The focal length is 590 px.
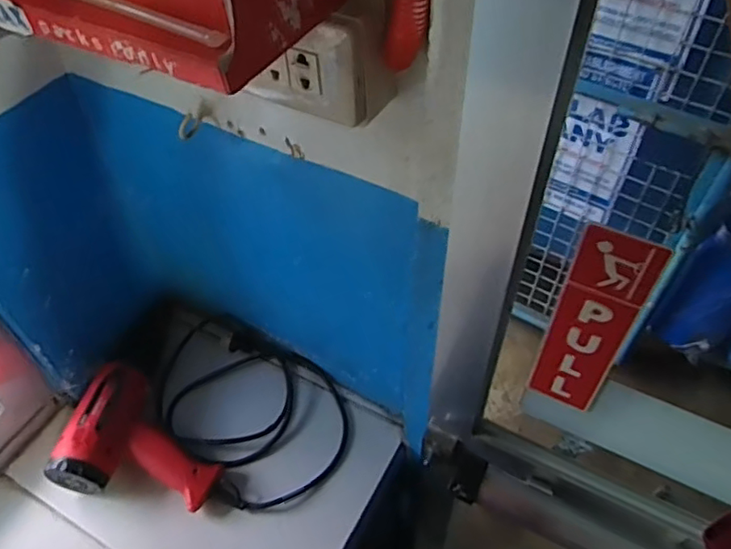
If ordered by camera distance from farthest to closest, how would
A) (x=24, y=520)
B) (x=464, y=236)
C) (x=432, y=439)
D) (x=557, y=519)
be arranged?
(x=24, y=520)
(x=432, y=439)
(x=557, y=519)
(x=464, y=236)

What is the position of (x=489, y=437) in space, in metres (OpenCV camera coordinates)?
(0.122, 0.161, 0.581)

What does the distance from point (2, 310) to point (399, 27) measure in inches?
21.47

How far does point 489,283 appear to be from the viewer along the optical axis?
40.8 centimetres

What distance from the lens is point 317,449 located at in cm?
74.0

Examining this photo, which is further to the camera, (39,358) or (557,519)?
(39,358)

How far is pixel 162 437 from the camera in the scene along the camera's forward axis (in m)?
0.73

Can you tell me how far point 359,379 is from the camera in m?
0.77

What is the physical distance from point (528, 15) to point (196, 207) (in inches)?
18.75

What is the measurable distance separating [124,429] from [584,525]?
523 millimetres

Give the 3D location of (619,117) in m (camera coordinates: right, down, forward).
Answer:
(0.532, -0.329, 1.238)

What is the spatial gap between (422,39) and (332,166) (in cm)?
17.6

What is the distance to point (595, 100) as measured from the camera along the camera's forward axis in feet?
4.14

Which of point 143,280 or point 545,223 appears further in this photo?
point 545,223

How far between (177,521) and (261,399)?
175 mm

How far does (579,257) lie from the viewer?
36.7cm

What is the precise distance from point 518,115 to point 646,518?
16.71 inches

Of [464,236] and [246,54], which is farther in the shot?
[464,236]

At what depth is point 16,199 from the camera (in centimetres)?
60.7

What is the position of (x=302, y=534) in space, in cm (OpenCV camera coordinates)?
(-7.3, 30.0, 68.1)

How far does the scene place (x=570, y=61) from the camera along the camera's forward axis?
0.27 meters

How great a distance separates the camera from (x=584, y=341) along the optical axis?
1.375 feet

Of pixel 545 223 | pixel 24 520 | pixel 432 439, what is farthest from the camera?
pixel 545 223
